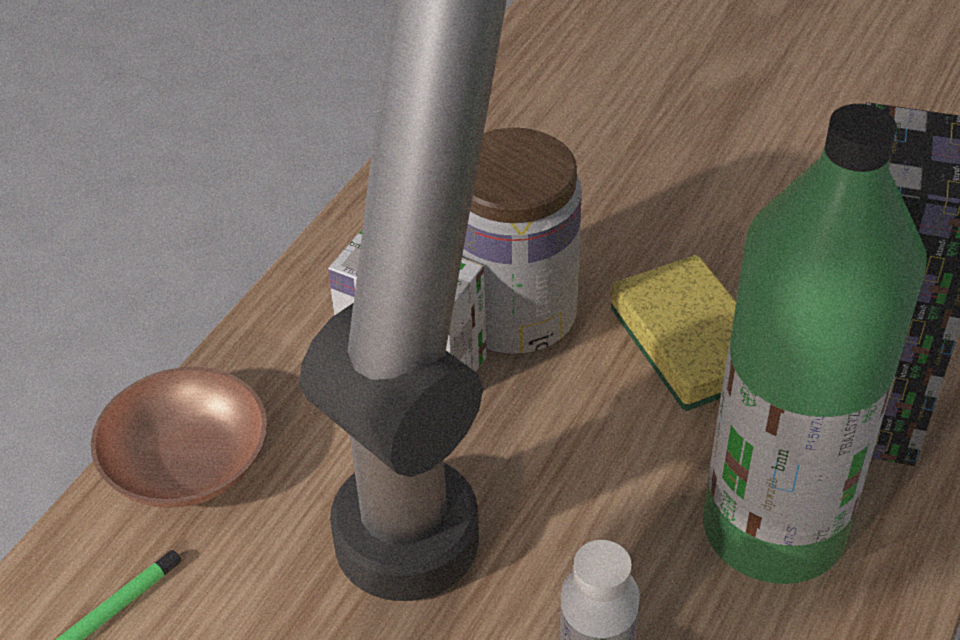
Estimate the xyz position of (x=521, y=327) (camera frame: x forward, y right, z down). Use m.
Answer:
(0.943, 0.028, 0.005)

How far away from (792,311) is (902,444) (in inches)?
9.69

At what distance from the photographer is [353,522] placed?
0.833 metres

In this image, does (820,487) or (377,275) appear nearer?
(377,275)

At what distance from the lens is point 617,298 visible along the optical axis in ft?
3.205

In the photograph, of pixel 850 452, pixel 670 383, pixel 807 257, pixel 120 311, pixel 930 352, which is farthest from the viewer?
pixel 120 311

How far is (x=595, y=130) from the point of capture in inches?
44.67

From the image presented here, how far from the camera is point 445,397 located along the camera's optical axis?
0.732m

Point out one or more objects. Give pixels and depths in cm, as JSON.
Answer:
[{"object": "bowl", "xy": [179, 436], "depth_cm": 92.1}, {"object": "jar", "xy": [526, 238], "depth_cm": 88.5}]

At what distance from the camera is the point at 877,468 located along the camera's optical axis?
2.937 ft

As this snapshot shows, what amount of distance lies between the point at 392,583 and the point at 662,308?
0.277 m

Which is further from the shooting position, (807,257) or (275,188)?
(275,188)

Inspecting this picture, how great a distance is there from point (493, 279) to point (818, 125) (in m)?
0.366

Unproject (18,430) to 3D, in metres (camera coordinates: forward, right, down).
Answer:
(2.065, -0.675, 0.162)

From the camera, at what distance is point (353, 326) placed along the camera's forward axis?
2.375 feet

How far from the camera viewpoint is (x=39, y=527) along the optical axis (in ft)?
2.881

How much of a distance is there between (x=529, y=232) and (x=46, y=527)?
1.156 feet

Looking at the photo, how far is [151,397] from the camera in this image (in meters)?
0.925
